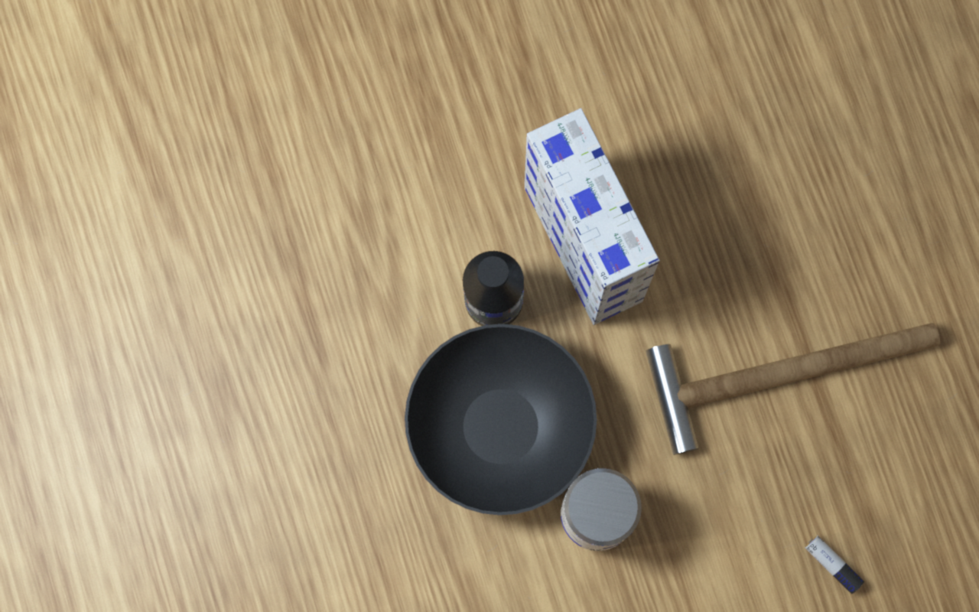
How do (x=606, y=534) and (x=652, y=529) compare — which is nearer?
(x=606, y=534)

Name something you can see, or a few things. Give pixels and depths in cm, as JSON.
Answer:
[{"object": "battery", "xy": [834, 564], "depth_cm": 180.2}, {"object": "bowl", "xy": [500, 419], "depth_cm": 184.5}]

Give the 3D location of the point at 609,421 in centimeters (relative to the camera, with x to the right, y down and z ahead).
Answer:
(12.3, 11.9, 184.8)

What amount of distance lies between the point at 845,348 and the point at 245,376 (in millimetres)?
615

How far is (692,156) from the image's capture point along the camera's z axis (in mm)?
1898

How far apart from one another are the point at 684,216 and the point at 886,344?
0.246 metres

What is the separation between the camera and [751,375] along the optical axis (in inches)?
72.02

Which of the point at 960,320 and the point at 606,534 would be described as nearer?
the point at 606,534

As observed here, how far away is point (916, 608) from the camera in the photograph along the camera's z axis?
1811 millimetres

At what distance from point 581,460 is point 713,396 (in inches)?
6.15

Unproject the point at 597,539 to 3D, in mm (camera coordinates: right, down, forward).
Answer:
(103, 222, 1717)

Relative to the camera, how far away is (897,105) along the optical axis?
1906mm

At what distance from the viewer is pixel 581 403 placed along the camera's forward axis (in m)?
1.809

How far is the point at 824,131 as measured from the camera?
6.238 feet

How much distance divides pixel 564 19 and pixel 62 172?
55.6cm

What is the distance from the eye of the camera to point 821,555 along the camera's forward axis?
1.804 m

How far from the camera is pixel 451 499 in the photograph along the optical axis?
1.763 metres
